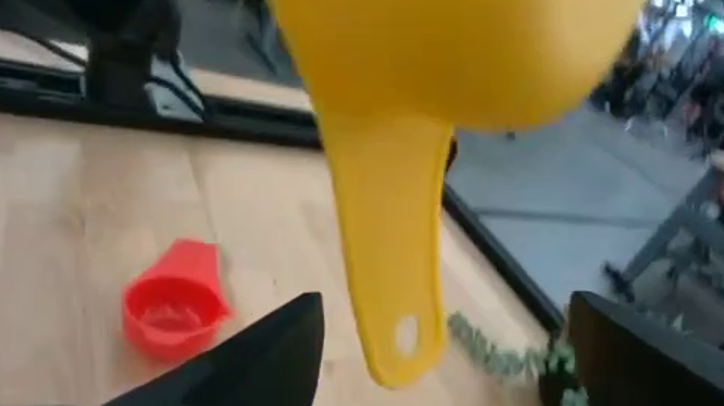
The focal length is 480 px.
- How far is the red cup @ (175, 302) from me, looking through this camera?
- It's roughly 12.2 inches from the lens.
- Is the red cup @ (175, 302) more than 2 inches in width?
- yes
